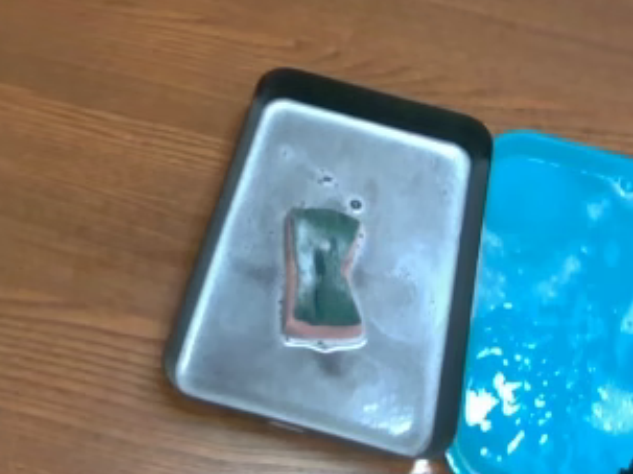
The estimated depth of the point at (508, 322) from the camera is 497mm.
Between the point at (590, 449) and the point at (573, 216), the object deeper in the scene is the point at (573, 216).
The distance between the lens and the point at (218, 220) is 490mm.
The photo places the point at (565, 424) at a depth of 467mm.
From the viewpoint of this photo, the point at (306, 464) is 433mm away.
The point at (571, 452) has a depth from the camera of 459mm.
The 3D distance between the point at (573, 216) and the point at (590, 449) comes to 183mm.
